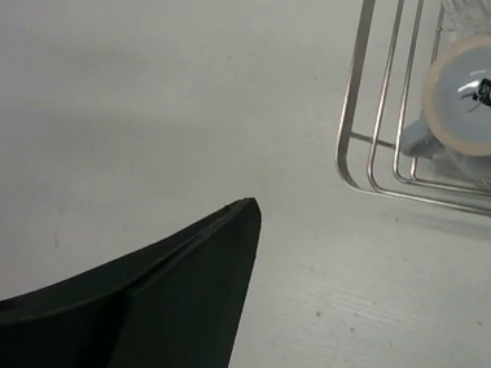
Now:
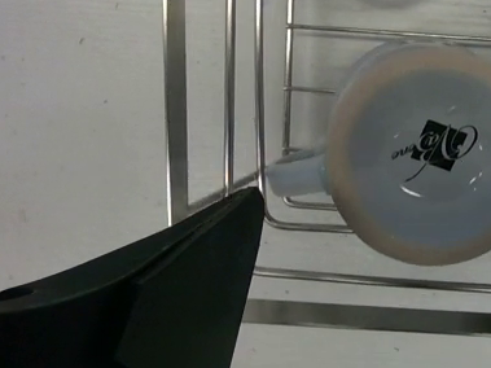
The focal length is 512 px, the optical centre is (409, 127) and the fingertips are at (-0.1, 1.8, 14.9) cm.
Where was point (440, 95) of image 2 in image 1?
[489, 62]
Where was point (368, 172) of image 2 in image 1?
[447, 104]
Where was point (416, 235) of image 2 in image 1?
[469, 141]
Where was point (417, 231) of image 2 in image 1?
[470, 139]
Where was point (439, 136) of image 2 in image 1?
[489, 88]
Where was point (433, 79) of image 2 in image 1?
[486, 54]
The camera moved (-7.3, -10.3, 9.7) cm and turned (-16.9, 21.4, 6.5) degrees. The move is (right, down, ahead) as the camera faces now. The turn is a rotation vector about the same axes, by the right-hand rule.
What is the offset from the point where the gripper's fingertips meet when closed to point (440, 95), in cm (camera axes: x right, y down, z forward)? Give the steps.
Same point in image 1: (489, 62)
Lens distortion: small
Corrected for the turn = (489, 62) rotated by (16.9, -21.4, -6.5) degrees = (274, -105)
Shift in y = -105 - 95 = -200 px
Pixels from centre = -105 - 127 = -232 px
Depth = (focal length * move down - pixels from centre * move ahead) / shift = (512 * (-10.3) - (-232) * 9.7) / (-200) = (-5273.6 - (-2250.4)) / (-200) = -3023.2 / (-200) = 15.1 cm
Right of the camera = (x - centre x) * depth / focal length = (440 - 409) * 15.1 / 512 = 0.9 cm
Down from the camera = (y - centre y) * depth / focal length = (95 - 127) * 15.1 / 512 = -0.9 cm
From the fingertips = (right, down, depth) - fingertips = (0.9, -0.9, 15.1) - (-0.1, 1.8, 14.9) = (1.0, -2.7, 0.2) cm
Would closing now pinch that exact spot? no
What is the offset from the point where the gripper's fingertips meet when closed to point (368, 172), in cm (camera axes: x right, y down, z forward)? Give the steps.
Same point in image 1: (447, 104)
Lens distortion: small
Corrected for the turn = (447, 104) rotated by (16.9, -21.4, -6.5) degrees = (233, -53)
Shift in y = -53 - 172 = -225 px
Pixels from centre = -53 - 127 = -180 px
Depth = (focal length * move down - pixels from centre * move ahead) / shift = (512 * (-10.3) - (-180) * 9.7) / (-225) = (-5273.6 - (-1746)) / (-225) = -3527.6 / (-225) = 15.7 cm
Right of the camera = (x - centre x) * depth / focal length = (368 - 409) * 15.7 / 512 = -1.3 cm
Down from the camera = (y - centre y) * depth / focal length = (172 - 127) * 15.7 / 512 = 1.4 cm
From the fingertips = (right, down, depth) - fingertips = (-1.3, 1.4, 15.7) - (-0.1, 1.8, 14.9) = (-1.2, -0.4, 0.8) cm
Would closing now pinch that exact spot? maybe
